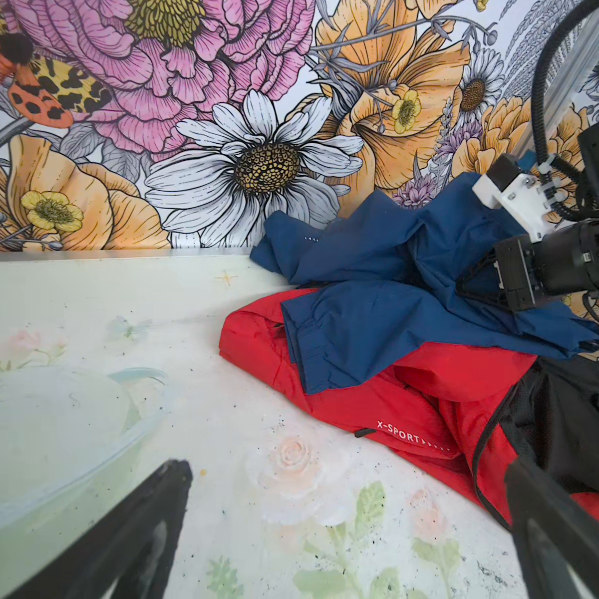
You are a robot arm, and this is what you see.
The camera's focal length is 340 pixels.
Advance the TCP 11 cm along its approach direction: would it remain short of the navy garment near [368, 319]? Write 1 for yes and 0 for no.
1
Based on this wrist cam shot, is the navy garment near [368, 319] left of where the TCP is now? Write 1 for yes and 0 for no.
0
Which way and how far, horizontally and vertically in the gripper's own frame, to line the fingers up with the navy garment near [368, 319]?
2.5 cm to the right / 10.5 cm down
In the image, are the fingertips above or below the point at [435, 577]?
above
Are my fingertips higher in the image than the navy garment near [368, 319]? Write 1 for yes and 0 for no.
0
